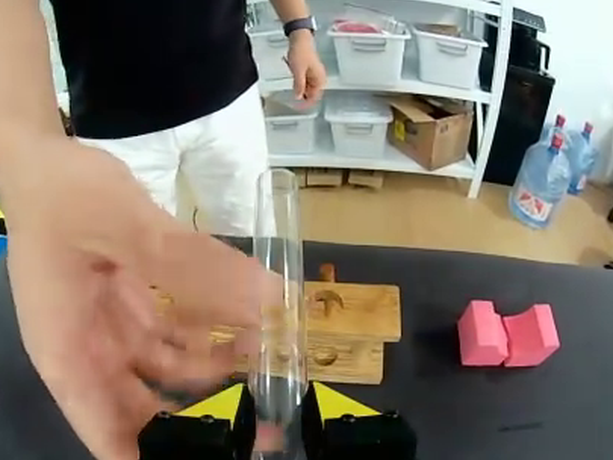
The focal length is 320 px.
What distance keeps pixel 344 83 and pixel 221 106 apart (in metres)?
0.84

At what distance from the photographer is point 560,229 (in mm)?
1348

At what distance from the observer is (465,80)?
1.12 metres

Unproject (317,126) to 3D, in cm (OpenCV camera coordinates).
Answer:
(5.6, -51.3, 152.3)

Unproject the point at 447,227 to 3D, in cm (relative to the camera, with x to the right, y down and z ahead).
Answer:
(65.5, -2.5, 139.5)

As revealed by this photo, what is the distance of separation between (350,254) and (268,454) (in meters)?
0.25

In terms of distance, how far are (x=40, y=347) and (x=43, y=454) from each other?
0.24 metres

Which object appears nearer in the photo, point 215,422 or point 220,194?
point 215,422

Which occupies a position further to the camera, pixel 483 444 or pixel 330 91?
pixel 330 91

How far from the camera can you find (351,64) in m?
1.11

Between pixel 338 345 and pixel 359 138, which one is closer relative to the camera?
pixel 338 345

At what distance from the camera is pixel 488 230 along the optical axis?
1.37 meters

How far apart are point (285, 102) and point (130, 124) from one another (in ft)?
4.01

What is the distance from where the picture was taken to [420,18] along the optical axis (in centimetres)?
134.7

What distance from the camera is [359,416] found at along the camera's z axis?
3.09 inches

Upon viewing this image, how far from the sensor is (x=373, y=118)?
1.36m

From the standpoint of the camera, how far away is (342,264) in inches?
12.45

